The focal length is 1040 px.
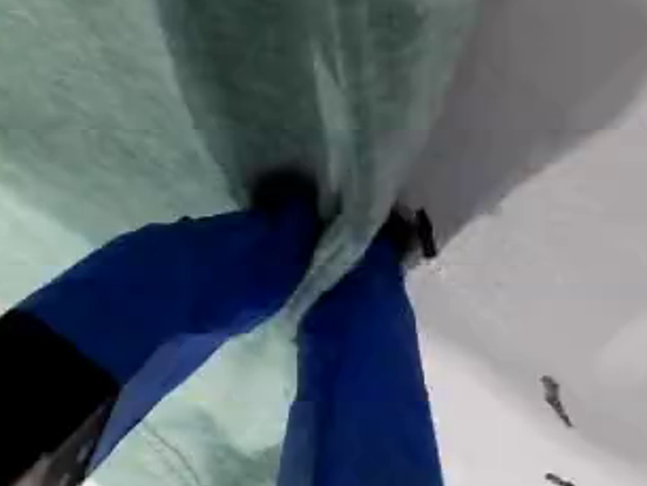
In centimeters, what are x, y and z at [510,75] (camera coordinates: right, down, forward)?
(2.2, -2.0, 12.5)

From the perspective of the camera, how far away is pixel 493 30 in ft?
0.402

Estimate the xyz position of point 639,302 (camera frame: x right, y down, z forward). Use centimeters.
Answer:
(4.1, 0.8, 13.6)

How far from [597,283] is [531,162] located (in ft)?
0.063

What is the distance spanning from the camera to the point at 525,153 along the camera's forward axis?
130 mm

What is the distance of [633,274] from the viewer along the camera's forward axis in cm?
13.3

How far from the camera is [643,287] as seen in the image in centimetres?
13.4

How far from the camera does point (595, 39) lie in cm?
11.8

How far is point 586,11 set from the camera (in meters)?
0.117

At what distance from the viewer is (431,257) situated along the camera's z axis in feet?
0.474

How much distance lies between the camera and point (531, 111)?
0.126 metres

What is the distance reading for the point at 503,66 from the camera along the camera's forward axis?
0.124m

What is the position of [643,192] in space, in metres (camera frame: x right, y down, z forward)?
(0.038, -0.006, 0.126)
